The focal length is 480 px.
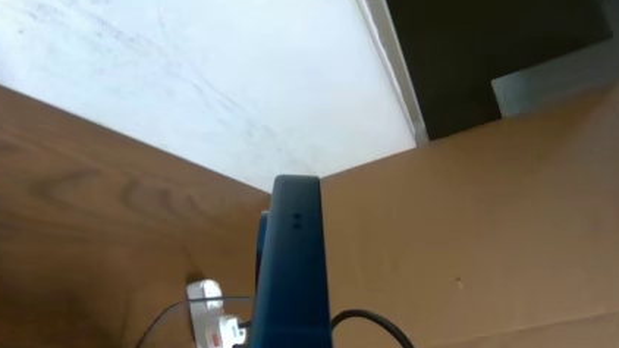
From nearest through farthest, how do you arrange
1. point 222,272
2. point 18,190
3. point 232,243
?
point 18,190 < point 222,272 < point 232,243

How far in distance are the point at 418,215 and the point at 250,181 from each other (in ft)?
1.181

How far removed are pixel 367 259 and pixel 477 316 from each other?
0.244 metres

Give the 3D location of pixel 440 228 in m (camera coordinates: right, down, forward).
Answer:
(0.268, 0.112, 0.986)

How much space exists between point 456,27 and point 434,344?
597 mm

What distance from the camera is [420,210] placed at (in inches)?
39.65

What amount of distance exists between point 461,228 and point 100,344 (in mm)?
720

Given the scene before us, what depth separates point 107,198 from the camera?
575mm

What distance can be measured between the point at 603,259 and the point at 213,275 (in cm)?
69.9

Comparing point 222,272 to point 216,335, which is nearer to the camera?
point 216,335

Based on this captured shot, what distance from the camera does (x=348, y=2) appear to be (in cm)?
50.4

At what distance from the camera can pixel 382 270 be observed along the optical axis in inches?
39.74

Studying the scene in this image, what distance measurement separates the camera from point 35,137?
495 mm

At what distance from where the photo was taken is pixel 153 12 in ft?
1.435

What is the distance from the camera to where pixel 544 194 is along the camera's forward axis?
93.2 centimetres

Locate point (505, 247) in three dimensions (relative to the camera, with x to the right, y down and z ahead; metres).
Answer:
(0.380, 0.144, 0.936)

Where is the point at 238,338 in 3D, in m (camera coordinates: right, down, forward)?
(-0.101, 0.232, 0.657)

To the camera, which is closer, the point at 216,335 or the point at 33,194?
the point at 33,194

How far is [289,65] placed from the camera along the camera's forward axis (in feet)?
1.931

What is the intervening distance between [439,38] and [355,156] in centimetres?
33.0

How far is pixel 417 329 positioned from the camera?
96.0 centimetres

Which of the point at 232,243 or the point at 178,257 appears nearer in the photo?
the point at 178,257

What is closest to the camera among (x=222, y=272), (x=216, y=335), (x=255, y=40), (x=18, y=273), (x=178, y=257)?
(x=18, y=273)
